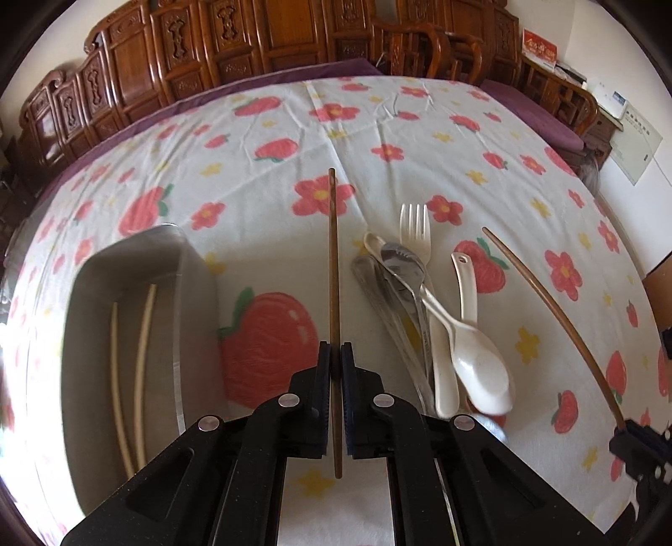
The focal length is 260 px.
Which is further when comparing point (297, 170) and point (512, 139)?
point (512, 139)

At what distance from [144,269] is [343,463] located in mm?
201

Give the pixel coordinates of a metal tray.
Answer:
(84, 336)

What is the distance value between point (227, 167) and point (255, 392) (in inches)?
9.23

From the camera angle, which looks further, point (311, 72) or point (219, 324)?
point (311, 72)

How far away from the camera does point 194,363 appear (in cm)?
11.5

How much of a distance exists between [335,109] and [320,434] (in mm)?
378

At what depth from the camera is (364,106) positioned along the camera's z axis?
0.309m

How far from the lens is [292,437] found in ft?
0.228

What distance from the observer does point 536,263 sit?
7.08 inches

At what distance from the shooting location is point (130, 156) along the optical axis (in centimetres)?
30.8

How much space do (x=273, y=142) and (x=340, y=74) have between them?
2.261 ft

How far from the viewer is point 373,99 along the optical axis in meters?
0.325

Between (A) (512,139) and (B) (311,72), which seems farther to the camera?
(B) (311,72)

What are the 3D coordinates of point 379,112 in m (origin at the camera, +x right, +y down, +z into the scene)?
(0.061, -0.241, 0.298)

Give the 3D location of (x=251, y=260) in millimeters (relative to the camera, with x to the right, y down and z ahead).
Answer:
(-64, -19, 189)

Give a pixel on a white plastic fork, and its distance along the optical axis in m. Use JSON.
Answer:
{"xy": [416, 227], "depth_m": 0.198}

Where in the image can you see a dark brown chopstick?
[333, 261]

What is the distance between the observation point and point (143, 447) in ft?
0.390

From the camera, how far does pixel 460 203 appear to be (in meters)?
0.211
